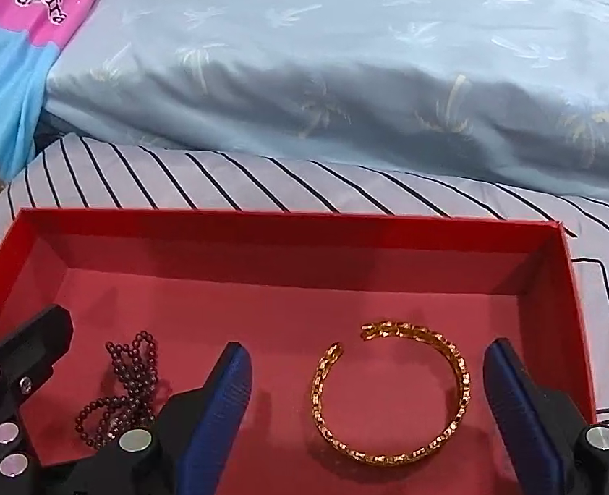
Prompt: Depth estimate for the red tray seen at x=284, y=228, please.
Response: approximately 17.9 centimeters

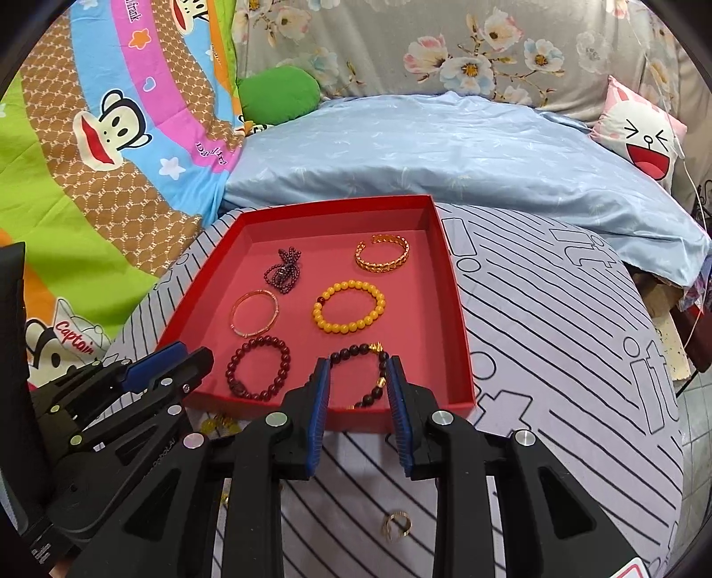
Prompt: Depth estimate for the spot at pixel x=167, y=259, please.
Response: approximately 38.0 centimeters

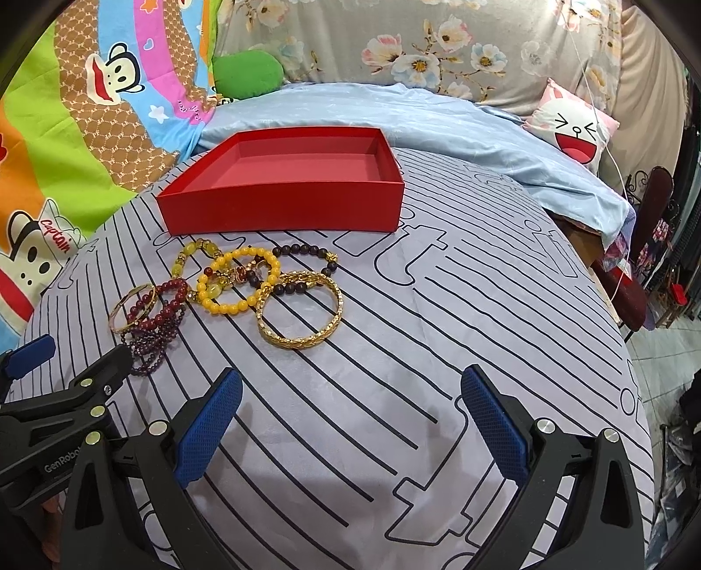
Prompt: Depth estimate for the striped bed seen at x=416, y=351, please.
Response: approximately 16.6 centimeters

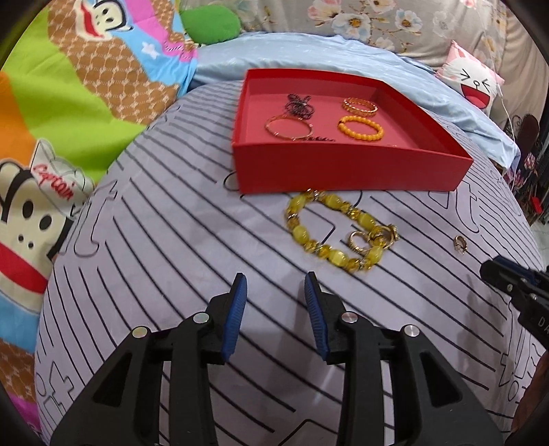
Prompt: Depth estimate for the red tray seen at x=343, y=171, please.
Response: approximately 15.4 centimeters

